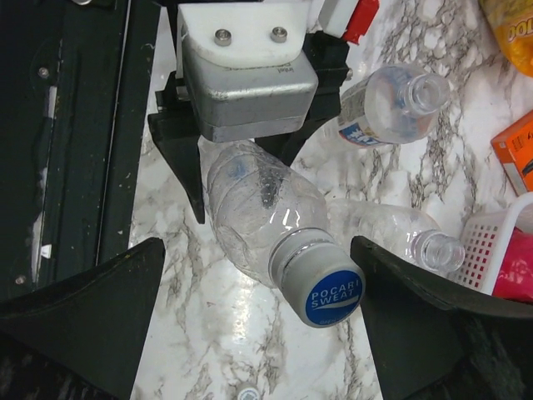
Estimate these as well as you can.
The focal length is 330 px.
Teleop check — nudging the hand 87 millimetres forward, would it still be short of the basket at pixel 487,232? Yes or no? Yes
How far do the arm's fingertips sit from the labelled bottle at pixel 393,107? 190 millimetres
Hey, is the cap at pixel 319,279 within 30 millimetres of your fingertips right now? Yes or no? No
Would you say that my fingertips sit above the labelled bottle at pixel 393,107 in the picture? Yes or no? No
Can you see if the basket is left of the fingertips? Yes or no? No
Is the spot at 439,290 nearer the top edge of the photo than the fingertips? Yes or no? No
